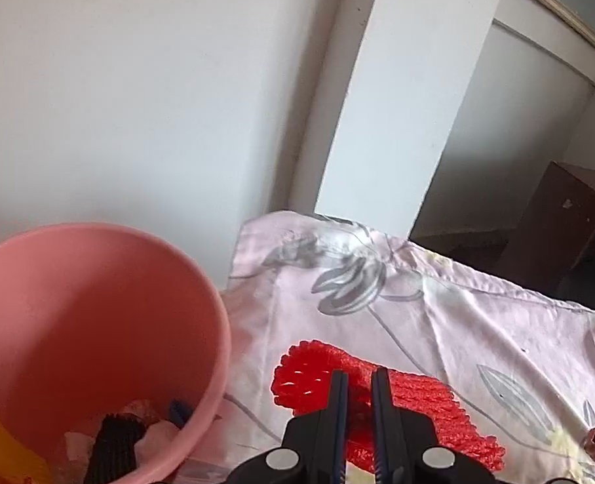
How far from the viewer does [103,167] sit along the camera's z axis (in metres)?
0.640

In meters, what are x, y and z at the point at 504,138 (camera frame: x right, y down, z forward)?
(0.712, -0.383, 1.253)

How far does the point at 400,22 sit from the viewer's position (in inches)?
23.01

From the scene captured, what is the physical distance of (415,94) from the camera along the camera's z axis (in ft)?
2.250

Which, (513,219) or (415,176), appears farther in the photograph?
(513,219)

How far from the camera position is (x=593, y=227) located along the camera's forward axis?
71.7 centimetres

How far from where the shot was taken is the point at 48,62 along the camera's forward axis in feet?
1.607

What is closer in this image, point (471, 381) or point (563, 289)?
point (471, 381)

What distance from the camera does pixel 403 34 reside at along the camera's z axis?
23.63 inches

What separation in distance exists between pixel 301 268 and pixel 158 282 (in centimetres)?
12.3

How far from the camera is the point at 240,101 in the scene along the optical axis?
26.94 inches

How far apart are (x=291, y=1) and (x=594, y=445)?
28.16 inches

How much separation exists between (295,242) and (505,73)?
108.6 centimetres

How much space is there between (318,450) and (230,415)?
151mm

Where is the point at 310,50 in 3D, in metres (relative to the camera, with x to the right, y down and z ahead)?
(0.012, -0.347, 0.674)

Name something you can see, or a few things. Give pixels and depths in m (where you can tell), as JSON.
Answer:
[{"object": "pink floral tablecloth", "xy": [430, 308], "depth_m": 0.349}, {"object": "red foam fruit net", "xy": [445, 414]}]

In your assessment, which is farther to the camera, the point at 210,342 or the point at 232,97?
the point at 232,97

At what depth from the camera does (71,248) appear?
0.296 meters
